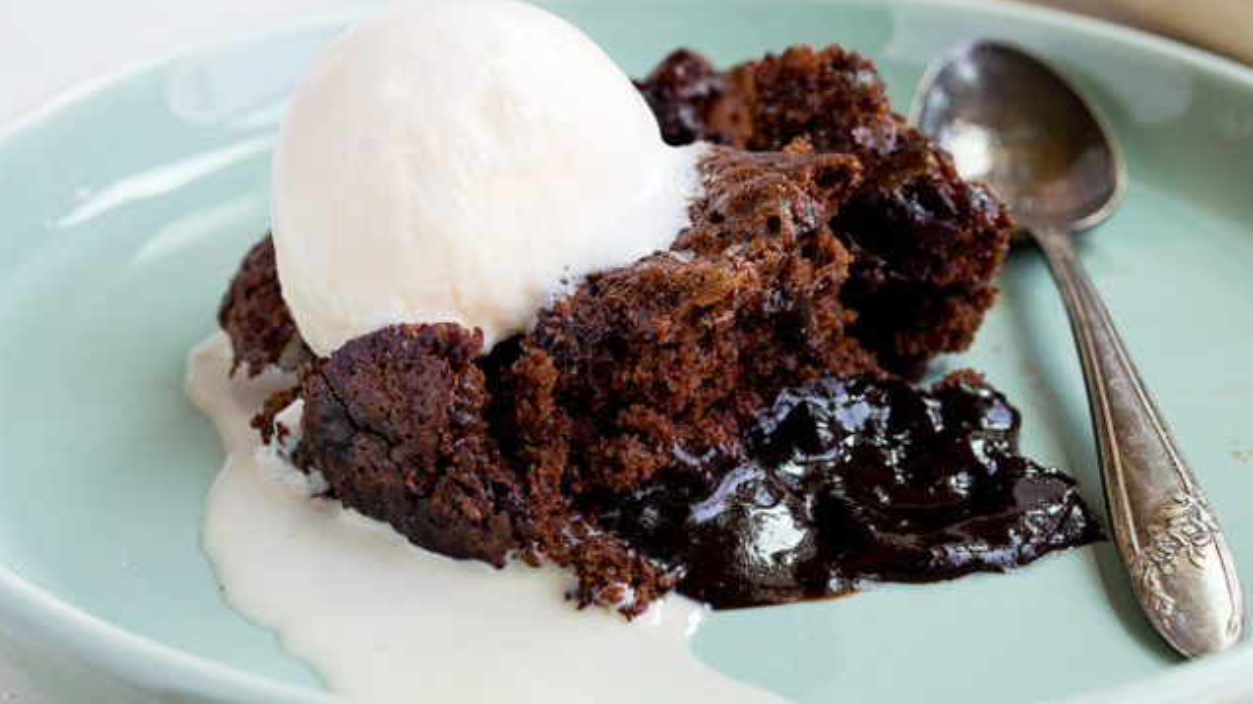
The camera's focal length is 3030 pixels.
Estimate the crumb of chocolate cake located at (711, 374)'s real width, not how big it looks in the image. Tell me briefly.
9.5 cm wide.
